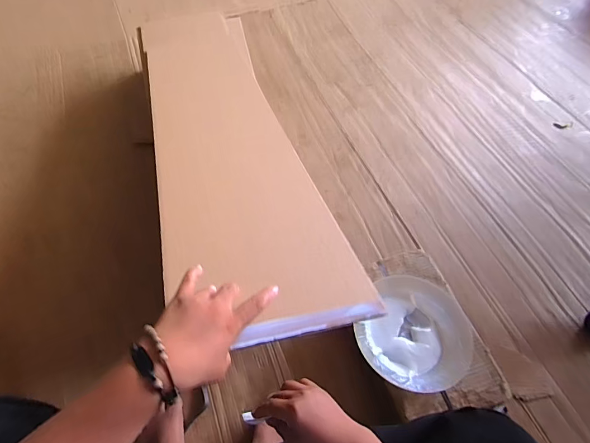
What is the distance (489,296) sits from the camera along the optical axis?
2.947 ft

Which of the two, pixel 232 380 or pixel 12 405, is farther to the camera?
pixel 232 380

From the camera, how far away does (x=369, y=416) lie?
2.316 feet

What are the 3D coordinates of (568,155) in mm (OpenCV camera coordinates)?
(755, -184, 1143)

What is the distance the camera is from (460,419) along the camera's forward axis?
53.8 cm

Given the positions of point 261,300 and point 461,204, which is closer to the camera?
point 261,300

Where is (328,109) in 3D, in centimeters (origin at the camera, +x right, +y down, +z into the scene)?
(9.9, -35.5, 120.5)

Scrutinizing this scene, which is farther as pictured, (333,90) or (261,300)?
(333,90)

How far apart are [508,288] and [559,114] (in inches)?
25.17

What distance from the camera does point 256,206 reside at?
60.2cm

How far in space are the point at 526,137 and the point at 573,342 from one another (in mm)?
599

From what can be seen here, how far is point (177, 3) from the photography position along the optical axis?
1.448 m

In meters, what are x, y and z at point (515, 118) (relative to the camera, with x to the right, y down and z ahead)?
(0.658, -0.311, 1.216)

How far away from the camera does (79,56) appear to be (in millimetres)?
1247

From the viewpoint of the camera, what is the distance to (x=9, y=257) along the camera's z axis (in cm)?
82.2

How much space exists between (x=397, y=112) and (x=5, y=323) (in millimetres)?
1192

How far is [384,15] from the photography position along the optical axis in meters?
1.461

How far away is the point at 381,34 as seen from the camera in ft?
4.643

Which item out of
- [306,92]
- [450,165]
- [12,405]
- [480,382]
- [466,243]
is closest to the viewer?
[12,405]

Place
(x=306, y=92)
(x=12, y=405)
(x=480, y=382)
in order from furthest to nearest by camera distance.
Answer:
(x=306, y=92), (x=480, y=382), (x=12, y=405)

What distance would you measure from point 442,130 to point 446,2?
2.193 feet

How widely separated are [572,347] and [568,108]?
2.493ft

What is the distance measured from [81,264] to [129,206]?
18.2 cm
